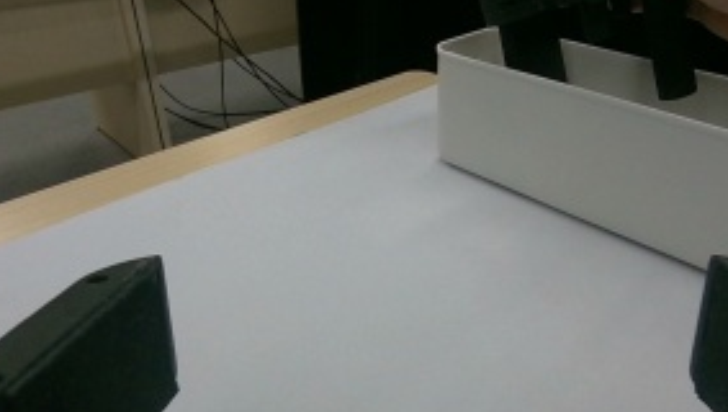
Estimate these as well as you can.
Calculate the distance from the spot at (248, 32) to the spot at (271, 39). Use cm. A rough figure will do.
9 cm
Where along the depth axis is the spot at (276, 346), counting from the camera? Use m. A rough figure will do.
0.29 m
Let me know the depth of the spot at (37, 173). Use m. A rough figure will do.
1.90 m
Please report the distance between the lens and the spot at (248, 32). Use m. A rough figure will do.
1.83 m
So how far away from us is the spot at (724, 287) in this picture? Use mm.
87 mm
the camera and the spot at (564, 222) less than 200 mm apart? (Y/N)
N
